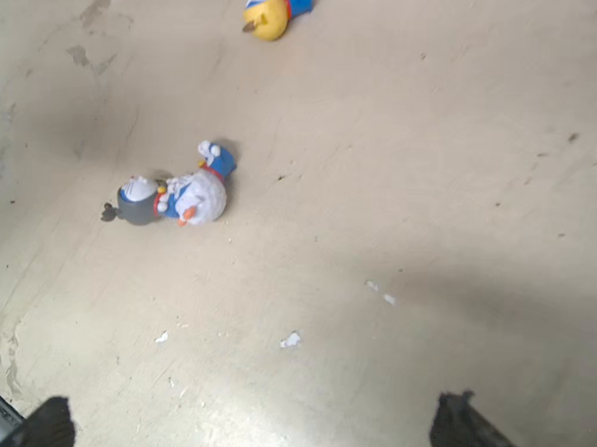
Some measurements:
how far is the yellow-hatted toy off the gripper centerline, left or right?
right 15 millimeters
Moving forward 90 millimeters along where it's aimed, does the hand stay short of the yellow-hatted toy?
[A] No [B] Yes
[B] Yes
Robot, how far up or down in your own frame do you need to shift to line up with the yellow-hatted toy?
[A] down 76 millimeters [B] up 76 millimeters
[B] up 76 millimeters
